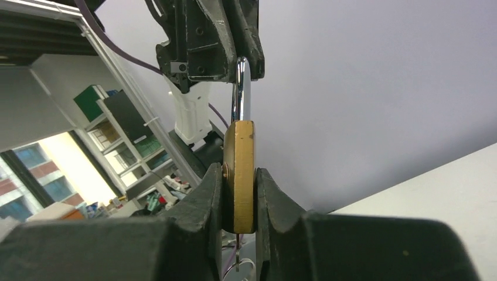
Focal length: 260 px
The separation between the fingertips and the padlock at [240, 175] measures 3.7 centimeters.
